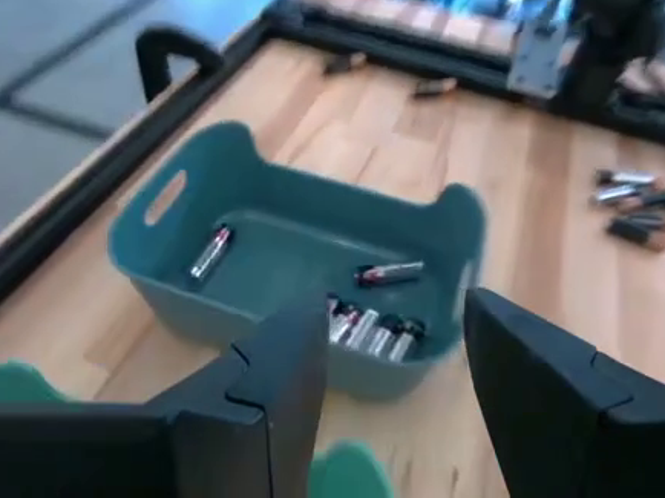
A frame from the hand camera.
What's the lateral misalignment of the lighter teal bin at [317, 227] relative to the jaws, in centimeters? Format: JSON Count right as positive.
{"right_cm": -4.0}
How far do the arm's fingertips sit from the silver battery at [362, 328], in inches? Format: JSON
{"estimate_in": 8.5}
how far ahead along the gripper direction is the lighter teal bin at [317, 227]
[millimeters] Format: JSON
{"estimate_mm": 264}
